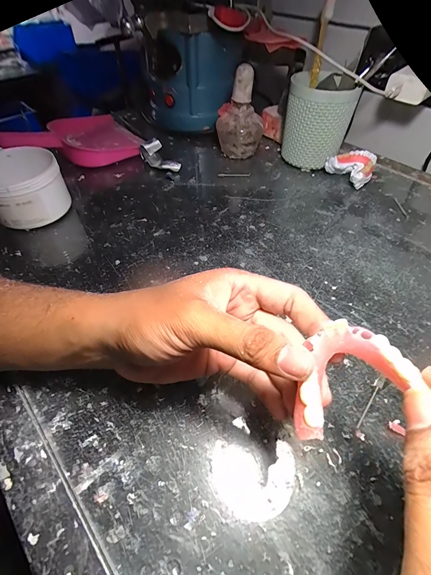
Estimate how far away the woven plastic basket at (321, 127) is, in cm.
43.4
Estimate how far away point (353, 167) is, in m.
0.416
